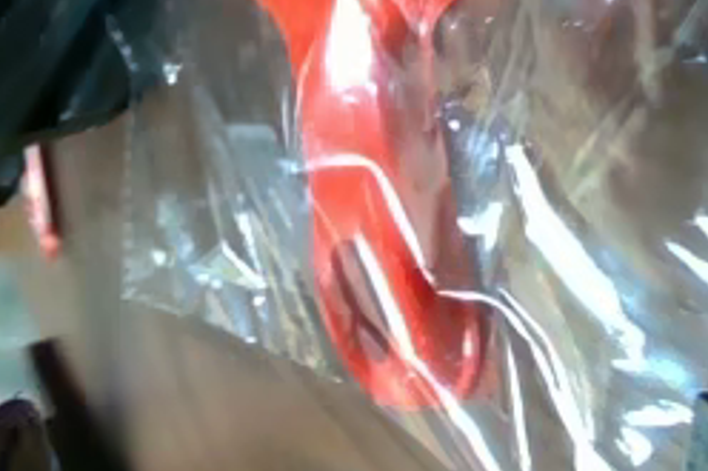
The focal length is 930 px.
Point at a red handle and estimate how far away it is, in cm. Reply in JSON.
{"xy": [406, 332], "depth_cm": 13.8}
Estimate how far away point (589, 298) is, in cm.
11.0
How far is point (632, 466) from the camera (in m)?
0.109
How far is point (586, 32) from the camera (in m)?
0.101
